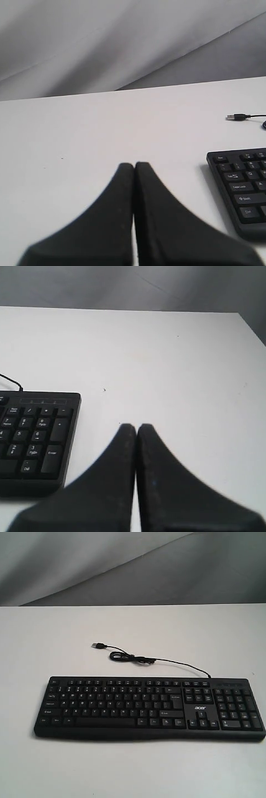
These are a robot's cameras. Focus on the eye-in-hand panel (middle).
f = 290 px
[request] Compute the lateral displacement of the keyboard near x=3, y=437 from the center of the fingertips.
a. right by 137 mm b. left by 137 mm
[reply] b. left by 137 mm
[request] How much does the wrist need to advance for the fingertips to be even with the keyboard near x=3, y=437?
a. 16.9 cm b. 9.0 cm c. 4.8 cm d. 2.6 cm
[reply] a. 16.9 cm
